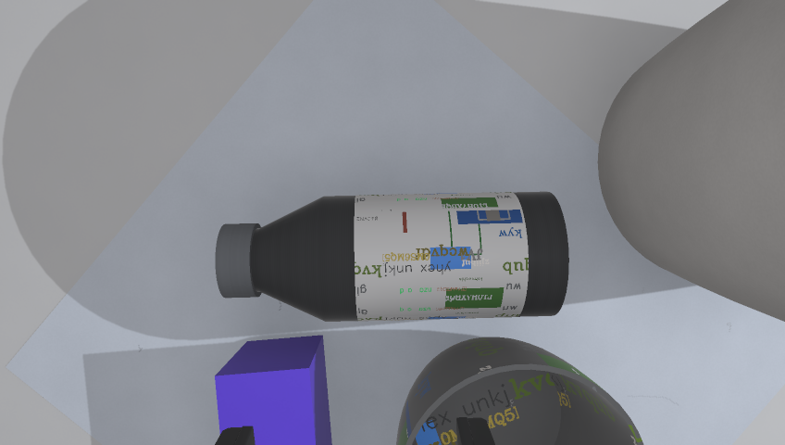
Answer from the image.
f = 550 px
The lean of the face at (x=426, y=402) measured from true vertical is 0 degrees.
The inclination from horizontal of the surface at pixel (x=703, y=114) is 87 degrees.
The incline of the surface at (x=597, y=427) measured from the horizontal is 84 degrees.
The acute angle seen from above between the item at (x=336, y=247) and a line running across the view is 1 degree.
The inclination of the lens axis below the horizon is 87 degrees.
